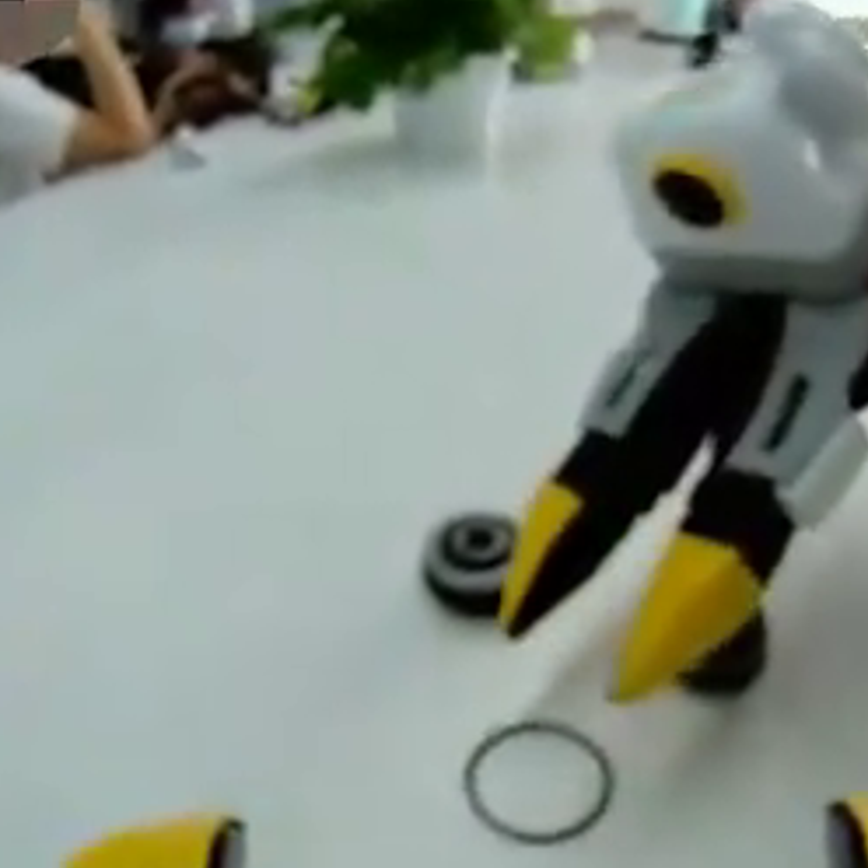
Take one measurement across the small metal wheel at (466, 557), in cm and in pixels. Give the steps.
Actual size: about 3.9 cm
Endpoints: (454, 610), (478, 511)
Size in pixels = sqrt((478 - 454)^2 + (610 - 511)^2) = 102 px
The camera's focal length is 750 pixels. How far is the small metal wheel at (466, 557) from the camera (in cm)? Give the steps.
Distance from the camera = focal length * actual size / size in pixels = 750 * 3.9 / 102 = 28.7 cm
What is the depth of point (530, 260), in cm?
55.8
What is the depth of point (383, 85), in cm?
77.6
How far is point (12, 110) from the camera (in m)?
0.883
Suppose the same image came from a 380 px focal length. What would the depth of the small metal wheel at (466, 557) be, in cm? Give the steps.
Distance from the camera = focal length * actual size / size in pixels = 380 * 3.9 / 102 = 14.5 cm
